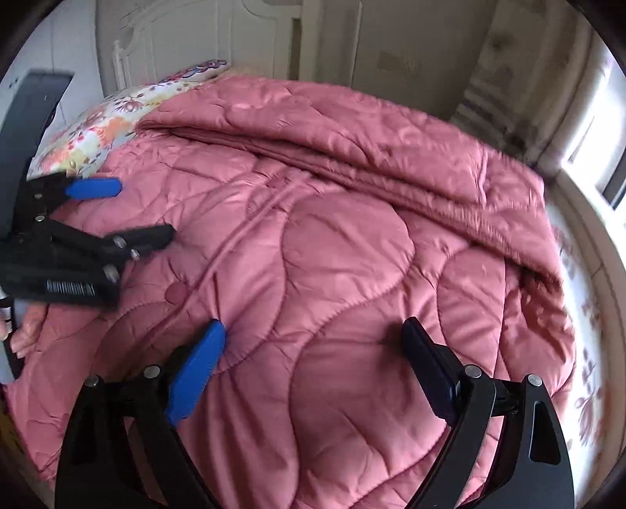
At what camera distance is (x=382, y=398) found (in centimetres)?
8.6

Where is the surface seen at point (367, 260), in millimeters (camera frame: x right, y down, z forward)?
(29, 1, 132)

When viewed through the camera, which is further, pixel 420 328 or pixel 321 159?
pixel 321 159

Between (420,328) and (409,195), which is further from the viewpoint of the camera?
(409,195)

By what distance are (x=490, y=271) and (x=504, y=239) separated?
0.088 ft

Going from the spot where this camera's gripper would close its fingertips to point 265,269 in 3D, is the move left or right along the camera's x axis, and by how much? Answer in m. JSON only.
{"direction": "left", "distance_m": 0.026}

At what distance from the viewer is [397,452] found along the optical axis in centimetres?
7.1

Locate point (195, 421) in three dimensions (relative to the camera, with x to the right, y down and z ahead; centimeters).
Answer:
(-5.2, 7.1, 7.9)

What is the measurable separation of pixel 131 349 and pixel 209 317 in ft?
0.160

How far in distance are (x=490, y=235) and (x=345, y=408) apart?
14.4 cm

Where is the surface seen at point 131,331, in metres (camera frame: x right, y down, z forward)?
(-0.095, 0.038, 0.094)

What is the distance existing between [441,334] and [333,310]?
2.27 inches

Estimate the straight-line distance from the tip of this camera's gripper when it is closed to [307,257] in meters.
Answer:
0.038

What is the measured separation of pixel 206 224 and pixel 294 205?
58mm

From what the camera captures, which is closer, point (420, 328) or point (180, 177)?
point (420, 328)

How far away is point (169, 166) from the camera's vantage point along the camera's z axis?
0.182 meters

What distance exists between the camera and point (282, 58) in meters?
0.824

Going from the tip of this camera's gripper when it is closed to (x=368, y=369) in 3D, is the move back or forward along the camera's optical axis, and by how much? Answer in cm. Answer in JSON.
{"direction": "back", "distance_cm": 3.5}

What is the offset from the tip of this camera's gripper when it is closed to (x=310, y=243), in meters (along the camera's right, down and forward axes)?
(-0.003, -0.045, 0.007)

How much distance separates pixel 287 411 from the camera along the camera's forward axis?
3.23 inches

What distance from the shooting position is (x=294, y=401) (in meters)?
0.085

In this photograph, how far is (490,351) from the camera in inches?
3.88

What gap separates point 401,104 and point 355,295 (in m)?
1.106

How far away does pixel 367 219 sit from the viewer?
152 mm

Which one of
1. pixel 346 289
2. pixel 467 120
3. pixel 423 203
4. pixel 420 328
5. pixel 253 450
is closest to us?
pixel 253 450

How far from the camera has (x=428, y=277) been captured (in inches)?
5.01

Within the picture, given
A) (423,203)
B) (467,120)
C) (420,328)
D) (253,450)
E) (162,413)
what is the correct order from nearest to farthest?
(162,413)
(253,450)
(420,328)
(423,203)
(467,120)
